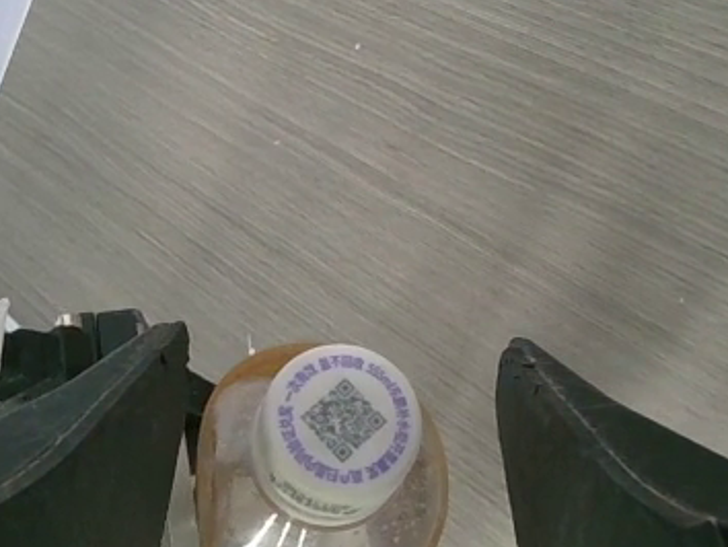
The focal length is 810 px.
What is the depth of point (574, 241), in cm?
37.5
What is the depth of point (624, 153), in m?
0.37
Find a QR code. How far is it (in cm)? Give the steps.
Pixel: (342, 420)
Edges: (323, 398), (365, 443)
Span in the image = √((365 − 323)² + (443 − 398)²) = 62 px
Physical span ≈ 1.1 cm
Distance from the camera = focal length × physical span ÷ span in the image = 810 × 1.1 ÷ 62 = 14.4 cm
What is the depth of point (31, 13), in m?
0.60
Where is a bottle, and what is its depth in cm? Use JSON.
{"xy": [319, 473], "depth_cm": 14.4}
